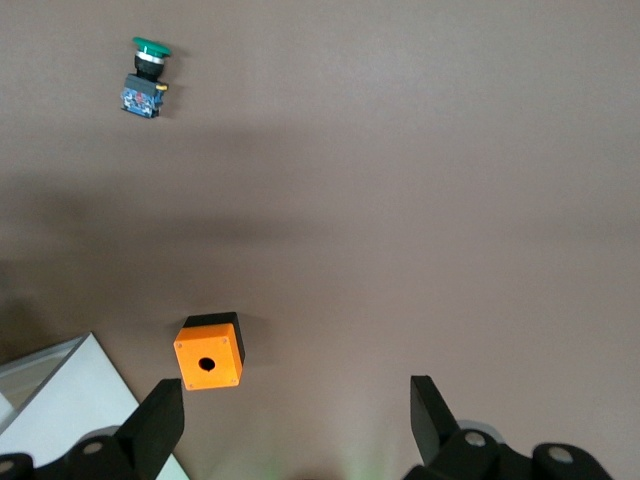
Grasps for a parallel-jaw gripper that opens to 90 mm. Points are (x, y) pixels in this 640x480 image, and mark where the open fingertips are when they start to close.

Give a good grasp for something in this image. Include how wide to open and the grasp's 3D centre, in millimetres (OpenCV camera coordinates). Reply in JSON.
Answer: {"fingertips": [[126, 70], [178, 90]], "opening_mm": 59, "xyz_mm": [-193, -183, 437]}

